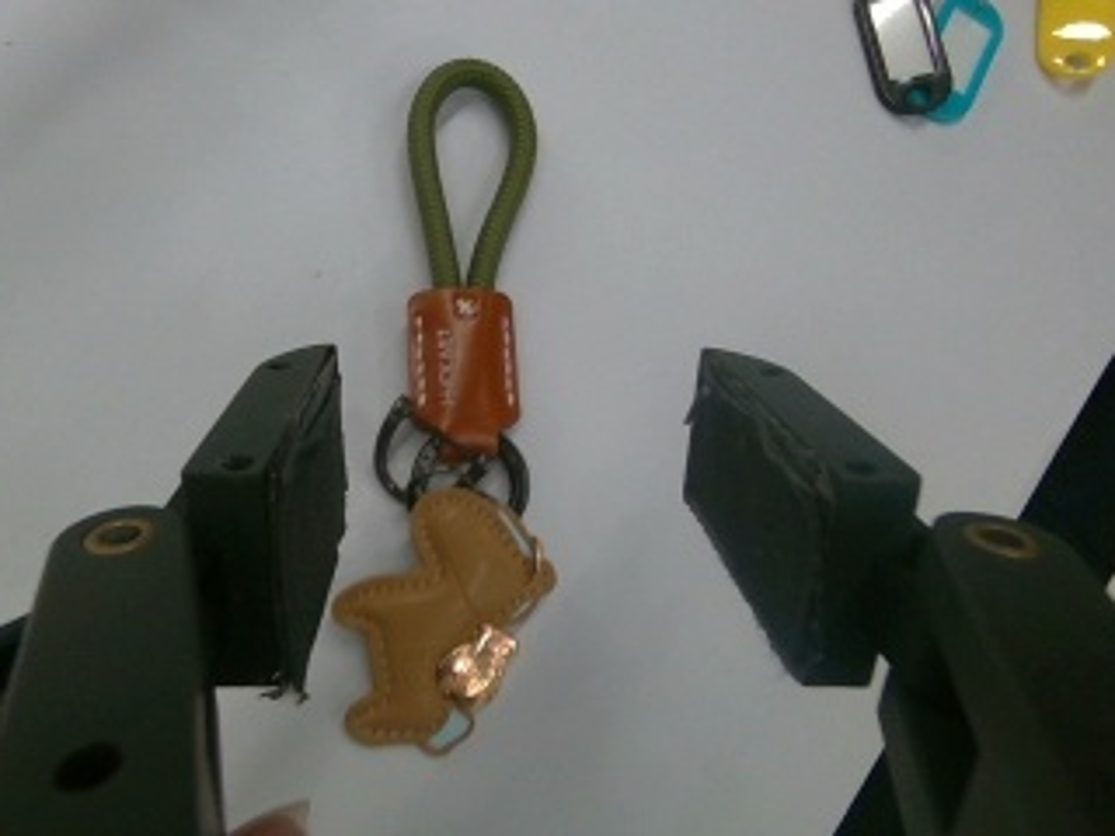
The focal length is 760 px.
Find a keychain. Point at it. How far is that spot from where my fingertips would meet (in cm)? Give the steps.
Where the fingertips would meet: pixel (504, 385), depth ≈ 10.8 cm
Keychain: pixel (437, 614), depth ≈ 16.0 cm
Forward = object depth - fingertip depth = 16.0 - 10.8 = 5.2 cm
Right of the fingertips ≈ -1.2 cm
Down from the fingertips ≈ 4.6 cm
Straight-line distance = sqrt(forward^2 + right^2 + down^2) = sqrt(5.2^2 + (-1.2)^2 + 4.6^2) = 7.0 cm
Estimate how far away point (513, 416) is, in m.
0.175
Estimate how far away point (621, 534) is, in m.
0.185
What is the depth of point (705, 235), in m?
0.206
